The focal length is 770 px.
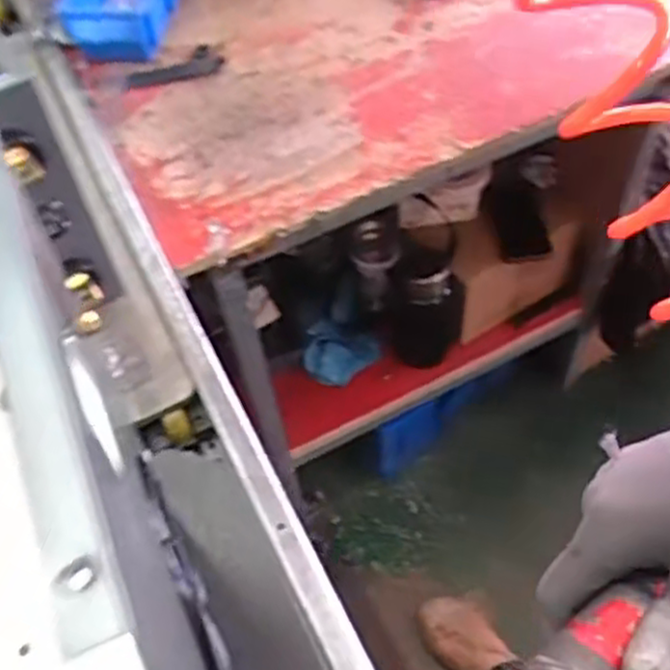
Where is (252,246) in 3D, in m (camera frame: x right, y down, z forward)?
(-0.081, -0.087, 0.751)

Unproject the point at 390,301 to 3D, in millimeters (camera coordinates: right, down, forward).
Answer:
(92, -56, 1261)

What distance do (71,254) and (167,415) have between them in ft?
0.51

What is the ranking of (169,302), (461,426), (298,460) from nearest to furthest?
(169,302)
(298,460)
(461,426)

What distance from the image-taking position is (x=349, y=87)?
91.1 cm

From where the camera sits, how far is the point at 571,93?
40.35 inches

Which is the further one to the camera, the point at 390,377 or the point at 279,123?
the point at 390,377

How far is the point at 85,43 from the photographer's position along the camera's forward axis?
93.4 centimetres

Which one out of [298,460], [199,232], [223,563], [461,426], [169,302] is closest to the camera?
[223,563]

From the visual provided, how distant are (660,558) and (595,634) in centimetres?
3.7

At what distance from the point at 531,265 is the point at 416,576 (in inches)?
22.68

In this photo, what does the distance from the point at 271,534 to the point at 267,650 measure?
0.08 meters

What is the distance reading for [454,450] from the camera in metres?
1.36

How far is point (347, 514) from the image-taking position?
4.655 feet

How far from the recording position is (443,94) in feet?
2.93

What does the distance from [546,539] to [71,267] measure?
3.543ft

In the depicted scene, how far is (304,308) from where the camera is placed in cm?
124.6

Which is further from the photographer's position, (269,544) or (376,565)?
(376,565)

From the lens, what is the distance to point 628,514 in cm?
29.7

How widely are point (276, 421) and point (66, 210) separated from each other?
1.774 feet

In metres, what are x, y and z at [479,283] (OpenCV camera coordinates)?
(0.227, -0.080, 1.195)

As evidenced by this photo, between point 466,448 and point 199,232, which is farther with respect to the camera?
point 466,448

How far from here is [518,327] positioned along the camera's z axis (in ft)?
4.47
